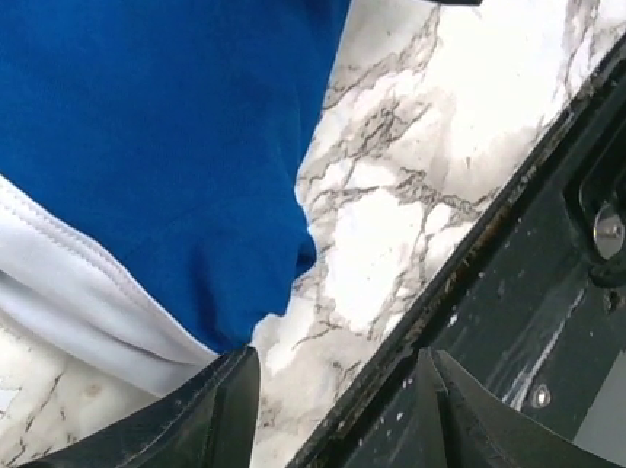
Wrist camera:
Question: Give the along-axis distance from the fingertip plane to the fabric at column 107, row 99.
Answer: Still 4.5 centimeters.

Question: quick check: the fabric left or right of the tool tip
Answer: Going by the photo, left.

